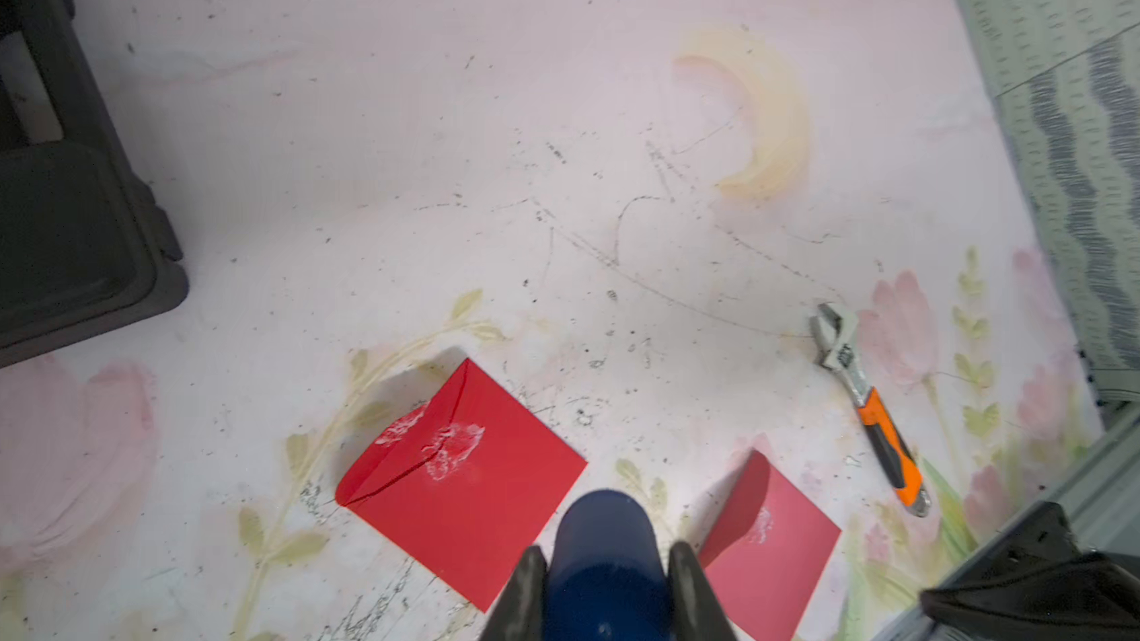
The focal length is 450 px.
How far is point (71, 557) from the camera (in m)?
0.235
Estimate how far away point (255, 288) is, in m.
0.273
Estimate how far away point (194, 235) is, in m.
0.266
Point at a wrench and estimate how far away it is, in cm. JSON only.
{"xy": [832, 323], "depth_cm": 40.8}
